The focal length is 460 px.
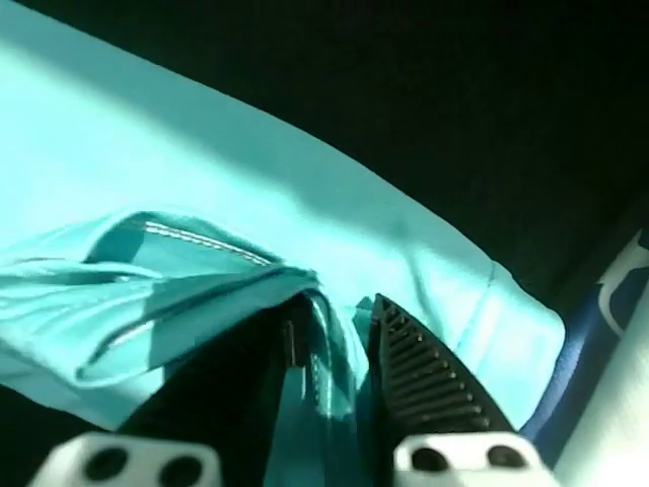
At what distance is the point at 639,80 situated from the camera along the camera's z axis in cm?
14.9

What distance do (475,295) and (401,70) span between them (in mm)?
72

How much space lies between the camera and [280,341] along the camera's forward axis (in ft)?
0.380

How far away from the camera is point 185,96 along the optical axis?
0.131 meters

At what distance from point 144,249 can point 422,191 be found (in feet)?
0.284

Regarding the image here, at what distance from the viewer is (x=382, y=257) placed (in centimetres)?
13.3

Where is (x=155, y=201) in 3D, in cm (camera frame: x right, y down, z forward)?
(-4.5, -1.0, 12.7)

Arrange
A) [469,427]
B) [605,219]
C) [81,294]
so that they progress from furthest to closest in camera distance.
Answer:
[605,219]
[81,294]
[469,427]

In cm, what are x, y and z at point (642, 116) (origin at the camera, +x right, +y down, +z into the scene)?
(10.6, -4.0, 15.1)

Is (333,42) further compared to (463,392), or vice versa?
(333,42)

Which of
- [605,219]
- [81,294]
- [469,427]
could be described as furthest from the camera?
[605,219]

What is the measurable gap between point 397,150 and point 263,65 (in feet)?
0.159

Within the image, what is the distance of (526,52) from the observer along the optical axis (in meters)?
0.144

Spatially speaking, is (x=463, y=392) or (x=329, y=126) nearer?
(x=463, y=392)

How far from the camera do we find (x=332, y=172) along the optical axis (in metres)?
0.134

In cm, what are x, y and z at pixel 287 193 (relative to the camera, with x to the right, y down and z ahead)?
(-0.9, -1.3, 13.1)

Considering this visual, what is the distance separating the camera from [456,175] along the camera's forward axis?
150mm

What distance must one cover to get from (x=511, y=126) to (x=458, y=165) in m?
0.021

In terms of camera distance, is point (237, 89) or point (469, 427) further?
point (237, 89)

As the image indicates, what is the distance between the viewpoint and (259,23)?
0.136 metres

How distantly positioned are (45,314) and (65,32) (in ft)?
0.251

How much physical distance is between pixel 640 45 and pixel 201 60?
5.44 inches

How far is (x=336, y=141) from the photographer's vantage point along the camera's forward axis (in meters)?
0.144
